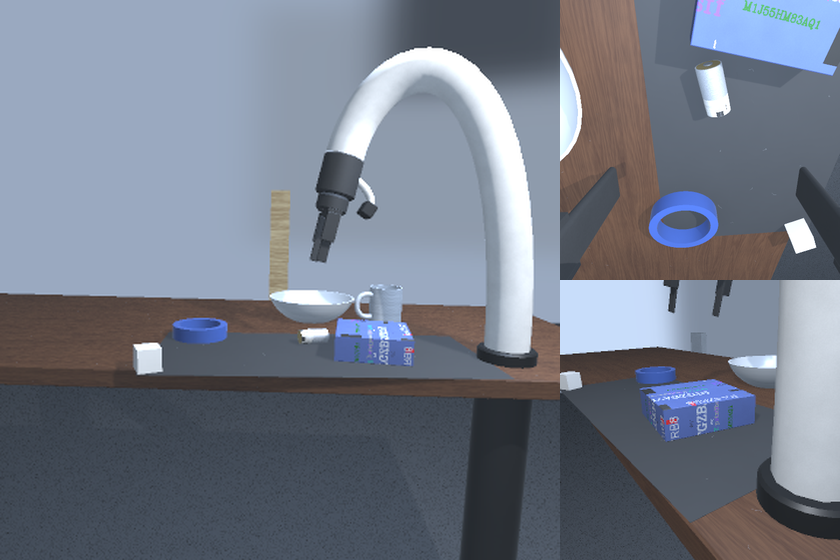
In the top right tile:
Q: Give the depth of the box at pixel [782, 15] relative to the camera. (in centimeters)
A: ~16.3 cm
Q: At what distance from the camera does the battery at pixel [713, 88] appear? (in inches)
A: ~8.2 in
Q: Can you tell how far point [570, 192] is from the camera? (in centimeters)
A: ~30.9 cm
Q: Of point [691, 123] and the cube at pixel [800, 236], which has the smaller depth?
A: Point [691, 123]
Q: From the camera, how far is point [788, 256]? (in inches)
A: ~87.3 in
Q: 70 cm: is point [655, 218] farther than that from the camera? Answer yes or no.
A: No
